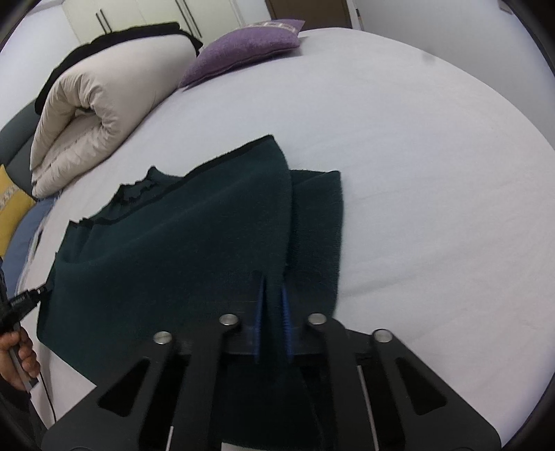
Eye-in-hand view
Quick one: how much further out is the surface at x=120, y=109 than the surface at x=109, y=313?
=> 266 millimeters.
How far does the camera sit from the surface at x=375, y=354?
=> 61 millimeters.
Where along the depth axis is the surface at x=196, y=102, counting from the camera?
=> 458 millimeters.
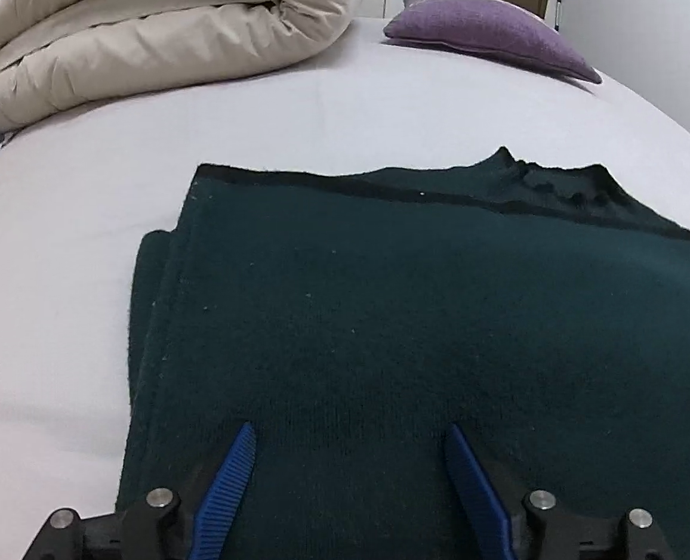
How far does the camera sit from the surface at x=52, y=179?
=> 255 millimeters.
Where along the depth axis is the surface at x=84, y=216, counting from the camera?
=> 206 millimeters.
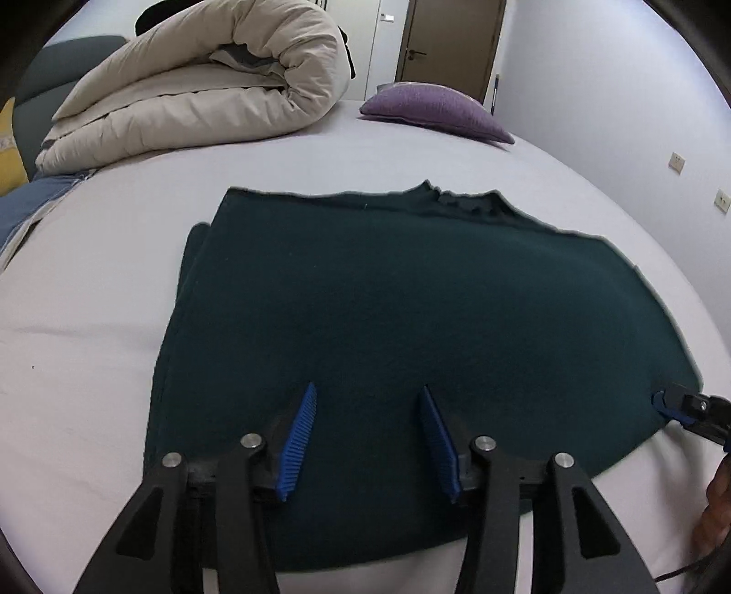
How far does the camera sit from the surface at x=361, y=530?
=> 82 millimeters.
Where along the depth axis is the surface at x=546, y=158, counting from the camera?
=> 704 millimeters.
